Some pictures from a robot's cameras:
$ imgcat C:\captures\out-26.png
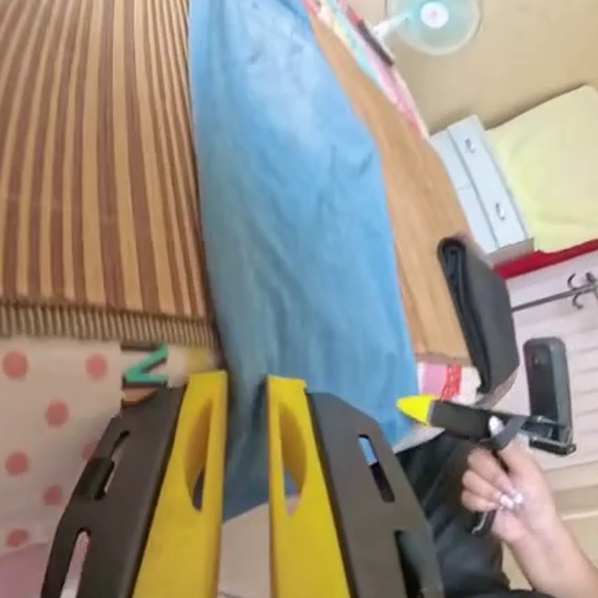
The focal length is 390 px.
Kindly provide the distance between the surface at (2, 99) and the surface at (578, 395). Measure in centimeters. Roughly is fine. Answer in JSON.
{"value_cm": 342}
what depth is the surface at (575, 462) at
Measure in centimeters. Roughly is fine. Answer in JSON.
{"value_cm": 243}
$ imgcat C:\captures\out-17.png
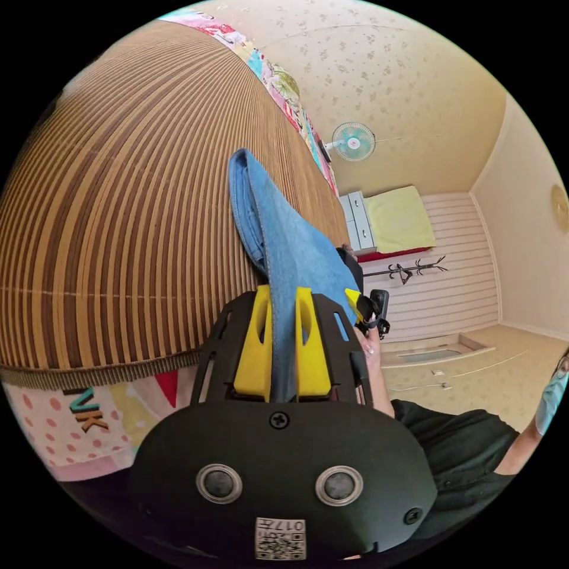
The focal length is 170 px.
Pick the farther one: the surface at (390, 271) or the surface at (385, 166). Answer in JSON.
{"value": "surface at (390, 271)"}
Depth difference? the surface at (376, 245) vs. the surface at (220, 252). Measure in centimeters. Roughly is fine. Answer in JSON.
{"value_cm": 212}
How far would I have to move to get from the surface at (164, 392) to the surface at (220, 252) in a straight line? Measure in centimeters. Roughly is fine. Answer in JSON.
{"value_cm": 16}
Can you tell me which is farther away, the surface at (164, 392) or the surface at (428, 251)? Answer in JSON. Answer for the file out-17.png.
{"value": "surface at (428, 251)"}
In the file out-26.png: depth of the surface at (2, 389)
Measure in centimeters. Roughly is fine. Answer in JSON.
{"value_cm": 12}
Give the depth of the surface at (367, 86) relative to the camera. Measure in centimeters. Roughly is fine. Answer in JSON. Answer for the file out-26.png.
{"value_cm": 108}
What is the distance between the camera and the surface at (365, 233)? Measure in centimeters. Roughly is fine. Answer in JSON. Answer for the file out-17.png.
{"value_cm": 235}
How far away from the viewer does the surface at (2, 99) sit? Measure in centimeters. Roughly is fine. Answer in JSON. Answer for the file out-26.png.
{"value_cm": 16}
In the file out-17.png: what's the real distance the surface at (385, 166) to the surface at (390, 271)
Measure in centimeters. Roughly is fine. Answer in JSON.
{"value_cm": 168}
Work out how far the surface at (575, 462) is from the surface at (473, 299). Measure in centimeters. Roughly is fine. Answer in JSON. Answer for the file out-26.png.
{"value_cm": 261}
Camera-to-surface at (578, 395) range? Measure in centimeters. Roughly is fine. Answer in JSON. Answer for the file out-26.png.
{"value_cm": 254}
